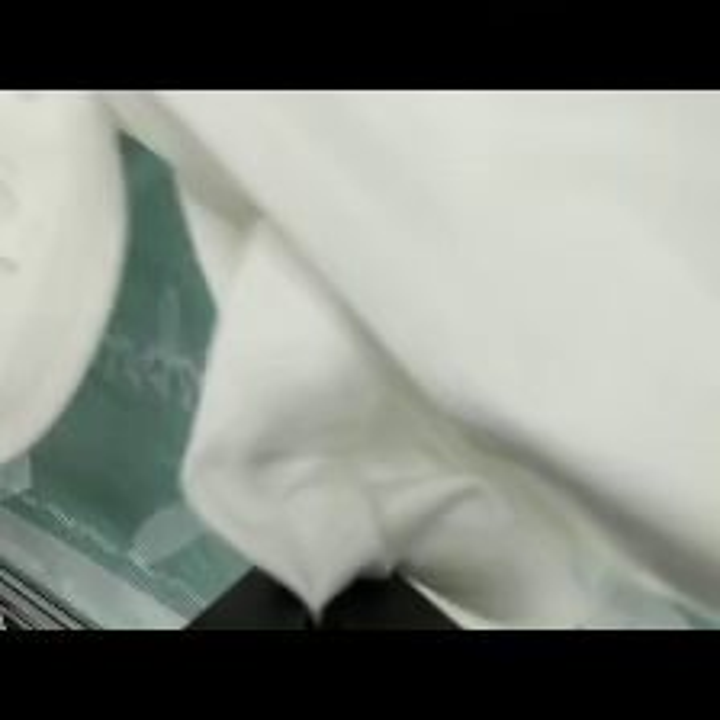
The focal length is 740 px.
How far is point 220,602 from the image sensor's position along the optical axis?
0.142m

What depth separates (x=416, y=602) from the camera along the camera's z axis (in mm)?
142

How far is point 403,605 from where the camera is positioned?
14.1 centimetres

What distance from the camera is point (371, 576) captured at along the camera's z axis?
0.499 ft
